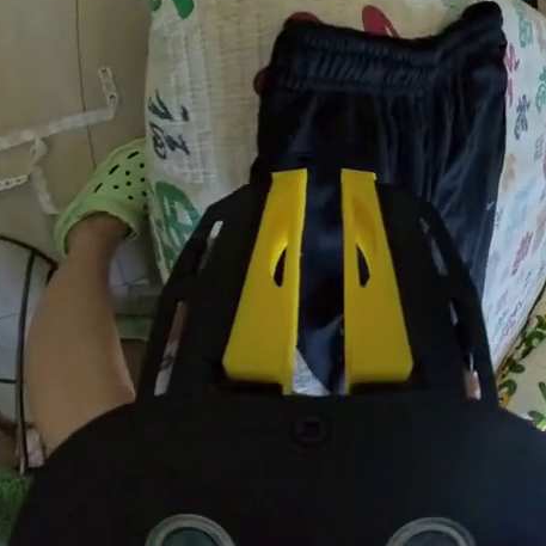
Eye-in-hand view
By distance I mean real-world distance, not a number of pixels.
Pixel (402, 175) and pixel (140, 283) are 55.0 cm apart.
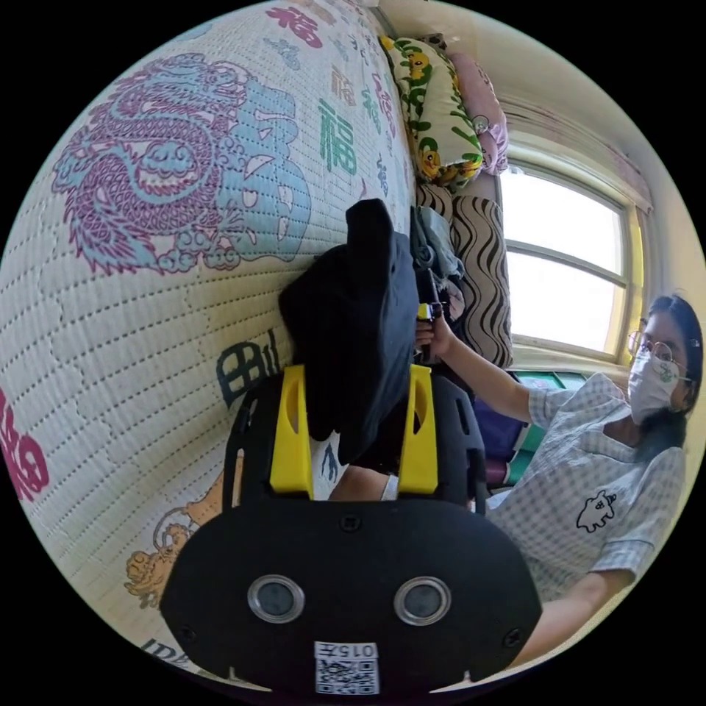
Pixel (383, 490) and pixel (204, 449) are 42.3 cm apart.
